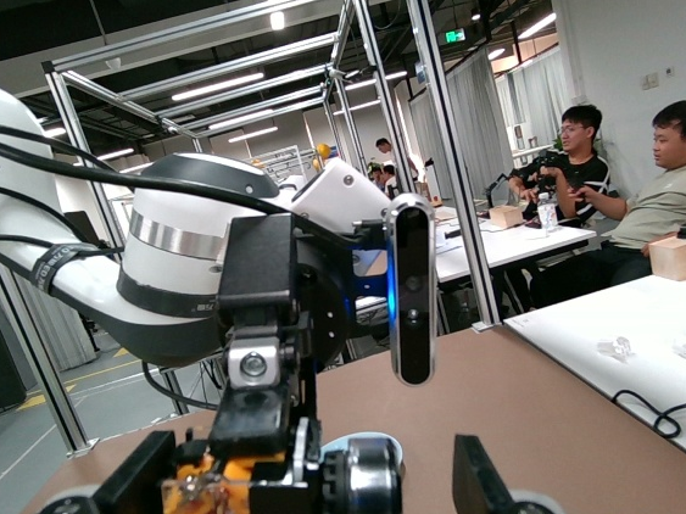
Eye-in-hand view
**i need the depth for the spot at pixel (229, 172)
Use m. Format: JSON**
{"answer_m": 0.280}

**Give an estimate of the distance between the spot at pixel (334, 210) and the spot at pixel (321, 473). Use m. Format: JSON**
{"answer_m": 0.158}

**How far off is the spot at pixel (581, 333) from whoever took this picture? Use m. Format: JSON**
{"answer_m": 1.101}

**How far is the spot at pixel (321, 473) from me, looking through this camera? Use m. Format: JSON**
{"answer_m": 0.131}

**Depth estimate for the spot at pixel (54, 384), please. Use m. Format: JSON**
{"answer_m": 1.165}

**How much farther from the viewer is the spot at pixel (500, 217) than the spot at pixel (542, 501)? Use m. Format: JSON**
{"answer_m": 2.029}

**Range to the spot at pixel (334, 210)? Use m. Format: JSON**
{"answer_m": 0.263}

